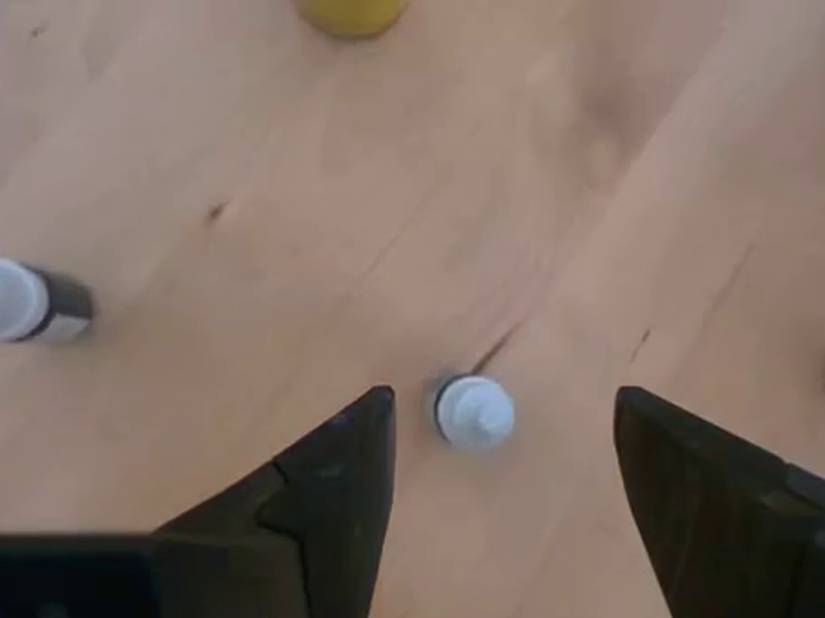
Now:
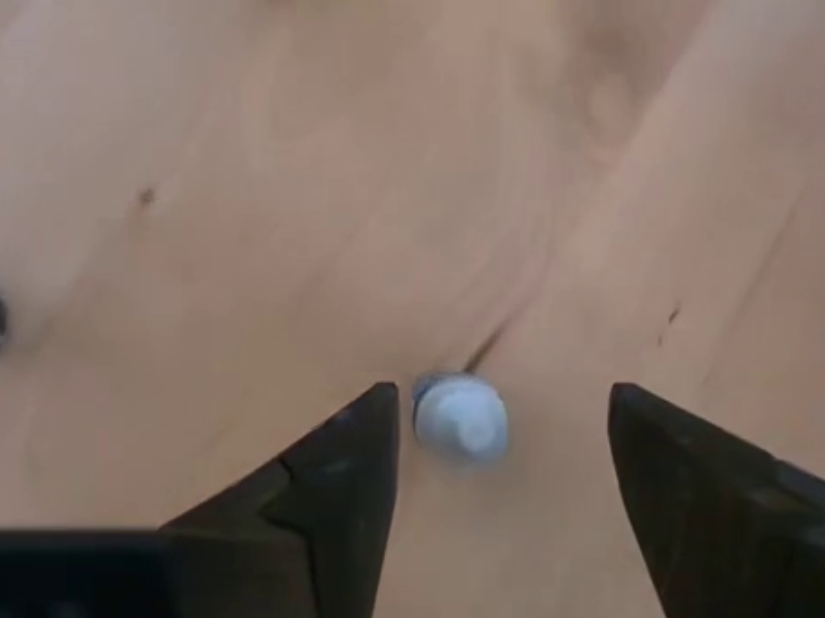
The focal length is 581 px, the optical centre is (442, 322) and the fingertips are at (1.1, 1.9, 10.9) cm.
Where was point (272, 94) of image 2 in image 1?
[325, 129]
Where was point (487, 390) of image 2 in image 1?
[498, 387]
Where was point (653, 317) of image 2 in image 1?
[629, 336]
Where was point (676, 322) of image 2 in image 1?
[648, 341]
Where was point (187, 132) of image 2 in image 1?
[252, 156]
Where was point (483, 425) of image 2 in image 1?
[497, 415]
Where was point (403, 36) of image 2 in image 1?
[438, 88]
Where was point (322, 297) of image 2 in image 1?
[356, 304]
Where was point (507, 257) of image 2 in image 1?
[513, 279]
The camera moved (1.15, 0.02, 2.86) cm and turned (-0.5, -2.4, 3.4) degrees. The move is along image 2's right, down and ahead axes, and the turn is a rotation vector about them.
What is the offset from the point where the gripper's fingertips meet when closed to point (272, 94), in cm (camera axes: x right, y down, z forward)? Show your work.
Same point in image 1: (325, 129)
Lens distortion: small
Corrected for the turn = (325, 129) rotated by (0.5, 2.4, -3.4) degrees = (339, 131)
Shift in x = 339 - 272 = 67 px
Pixels from centre = 339 - 442 = -103 px
Depth = (focal length * move right - pixels from centre * move ahead) / shift = (581 * 1.15 - (-103) * 2.86) / 67 = (668.15 - (-294.58)) / 67 = 962.73 / 67 = 14.4 cm
Right of the camera = (x - centre x) * depth / focal length = (272 - 442) * 14.4 / 581 = -4.2 cm
Down from the camera = (y - centre y) * depth / focal length = (94 - 322) * 14.4 / 581 = -5.7 cm
From the fingertips = (right, down, depth) - fingertips = (-4.2, -5.7, 14.4) - (1.1, 1.9, 10.9) = (-5.3, -7.6, 3.5) cm
Between the fingers? no
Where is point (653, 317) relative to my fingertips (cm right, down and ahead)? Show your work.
Same point in image 1: (629, 336)
Lens distortion: small
Corrected for the turn = (629, 336) rotated by (0.5, 2.4, -3.4) degrees = (657, 319)
Shift in x = 657 - 653 = 4 px, too small to triangulate
Depth: about 14.8 cm
Right of the camera = (x - centre x) * depth / focal length = (653 - 442) * 14.8 / 581 = 5.4 cm
Down from the camera = (y - centre y) * depth / focal length = (317 - 322) * 14.8 / 581 = -0.1 cm
From the fingertips = (right, down, depth) - fingertips = (5.4, -0.1, 14.8) - (1.1, 1.9, 10.9) = (4.3, -2.0, 3.9) cm
Between the fingers? no
